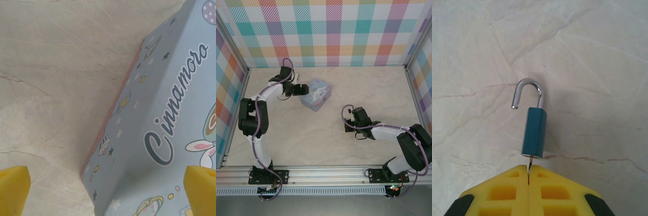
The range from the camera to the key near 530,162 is 9.7 cm.
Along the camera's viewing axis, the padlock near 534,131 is 9.4 cm out.
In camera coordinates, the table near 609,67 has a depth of 10.9 cm.
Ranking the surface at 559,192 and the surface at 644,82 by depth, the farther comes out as the surface at 644,82.
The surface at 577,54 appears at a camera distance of 11.6 cm.
